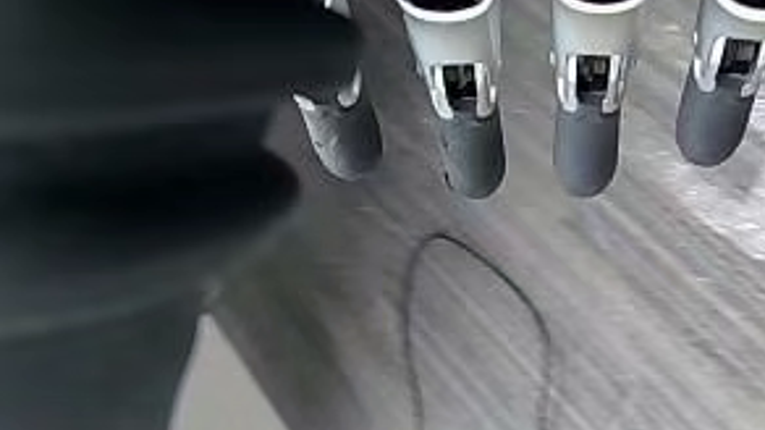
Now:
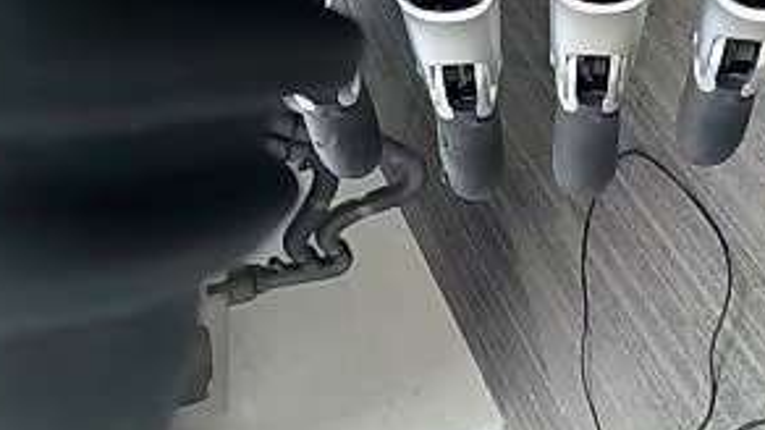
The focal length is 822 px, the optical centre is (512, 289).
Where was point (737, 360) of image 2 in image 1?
[567, 426]
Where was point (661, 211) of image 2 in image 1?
[474, 291]
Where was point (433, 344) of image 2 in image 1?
out of view
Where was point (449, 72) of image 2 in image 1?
on the gripper
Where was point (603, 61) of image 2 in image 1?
on the gripper
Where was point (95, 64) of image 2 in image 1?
on the gripper
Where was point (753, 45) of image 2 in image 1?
on the gripper
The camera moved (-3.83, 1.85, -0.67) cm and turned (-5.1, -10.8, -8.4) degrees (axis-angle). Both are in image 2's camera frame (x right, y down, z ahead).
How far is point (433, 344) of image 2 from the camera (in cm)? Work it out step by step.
In image 1: out of view, so can't triangulate
Depth ~ 168.1 cm
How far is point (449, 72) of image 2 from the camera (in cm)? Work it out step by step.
In image 1: it moves with the camera, so can't triangulate
Depth ~ 18.8 cm
